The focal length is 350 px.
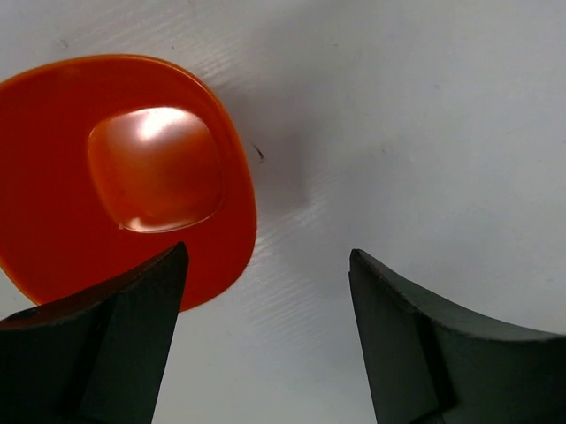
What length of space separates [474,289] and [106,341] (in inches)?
10.37

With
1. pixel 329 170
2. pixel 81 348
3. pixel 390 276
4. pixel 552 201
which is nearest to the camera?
pixel 81 348

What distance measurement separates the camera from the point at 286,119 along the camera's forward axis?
0.689ft

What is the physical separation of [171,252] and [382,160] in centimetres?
15.0

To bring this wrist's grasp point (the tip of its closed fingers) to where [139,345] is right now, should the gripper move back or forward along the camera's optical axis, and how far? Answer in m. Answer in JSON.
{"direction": "back", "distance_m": 0.047}

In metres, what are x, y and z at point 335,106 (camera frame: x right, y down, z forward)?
(0.033, -0.066, 0.211)

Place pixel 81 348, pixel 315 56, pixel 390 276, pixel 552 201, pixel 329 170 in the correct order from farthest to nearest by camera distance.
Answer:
pixel 552 201
pixel 329 170
pixel 315 56
pixel 390 276
pixel 81 348

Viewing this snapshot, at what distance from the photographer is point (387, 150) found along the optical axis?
0.22 metres

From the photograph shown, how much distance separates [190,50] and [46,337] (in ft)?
0.57

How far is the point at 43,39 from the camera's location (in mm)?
184

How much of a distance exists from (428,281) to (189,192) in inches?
7.20

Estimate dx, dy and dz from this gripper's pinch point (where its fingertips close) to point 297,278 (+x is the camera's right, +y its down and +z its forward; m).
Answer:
(0.017, 0.028, 0.095)

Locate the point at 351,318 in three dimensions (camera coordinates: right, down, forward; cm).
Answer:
(5.2, 7.8, 25.9)

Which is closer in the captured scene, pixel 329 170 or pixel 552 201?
pixel 329 170

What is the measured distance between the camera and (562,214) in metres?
0.25

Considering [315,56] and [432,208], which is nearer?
[315,56]

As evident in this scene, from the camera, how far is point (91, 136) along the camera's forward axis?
0.20 metres

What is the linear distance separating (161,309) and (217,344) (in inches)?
5.88

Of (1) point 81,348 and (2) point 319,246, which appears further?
(2) point 319,246

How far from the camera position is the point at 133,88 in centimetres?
17.0

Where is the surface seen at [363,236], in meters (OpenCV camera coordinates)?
(0.056, 0.015, 0.239)

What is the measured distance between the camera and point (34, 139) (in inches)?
6.18

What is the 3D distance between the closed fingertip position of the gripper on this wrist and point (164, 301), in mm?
47

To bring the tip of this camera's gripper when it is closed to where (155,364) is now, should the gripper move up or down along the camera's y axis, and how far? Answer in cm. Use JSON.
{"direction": "down", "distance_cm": 3.2}

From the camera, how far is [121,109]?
0.19 m

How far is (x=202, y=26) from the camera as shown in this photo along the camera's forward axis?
19.0 cm

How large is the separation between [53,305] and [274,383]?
0.22 m
